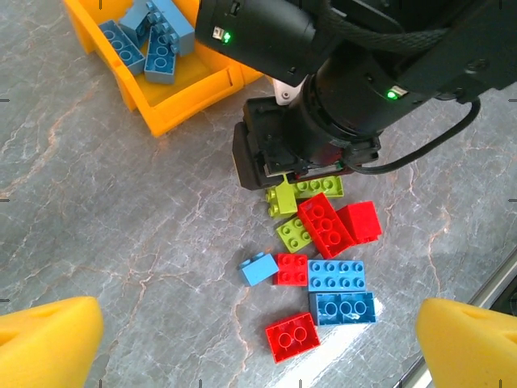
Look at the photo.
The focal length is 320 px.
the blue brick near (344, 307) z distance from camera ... 32.8 cm
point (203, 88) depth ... 33.9 cm
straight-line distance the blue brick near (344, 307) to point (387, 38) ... 27.3 cm
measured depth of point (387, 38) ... 12.5 cm
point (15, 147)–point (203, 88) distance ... 20.2 cm
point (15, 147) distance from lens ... 32.4 cm
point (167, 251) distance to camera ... 32.3 cm
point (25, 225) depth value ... 30.4 cm
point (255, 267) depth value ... 30.5 cm
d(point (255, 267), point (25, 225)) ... 22.6 cm
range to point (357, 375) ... 32.4 cm
